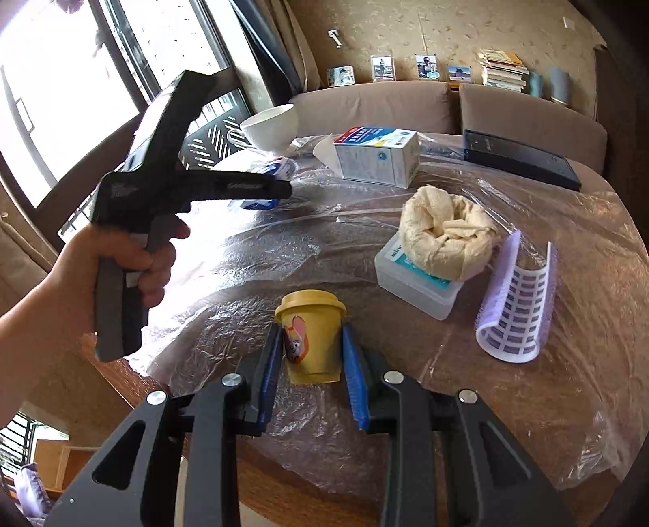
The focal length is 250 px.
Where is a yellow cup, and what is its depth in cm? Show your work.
Location: (310, 341)
Opposite edges: (309, 289), (311, 384)
Size in the image = √((311 − 309)² + (384 − 289)²) = 95 px
True size ≈ 4.6 cm
Distance from the camera = focal length × true size / size in the image = 250 × 4.6 / 95 = 12.1 cm
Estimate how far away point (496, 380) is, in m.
0.101
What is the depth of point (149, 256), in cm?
13.6
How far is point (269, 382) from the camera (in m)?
0.083
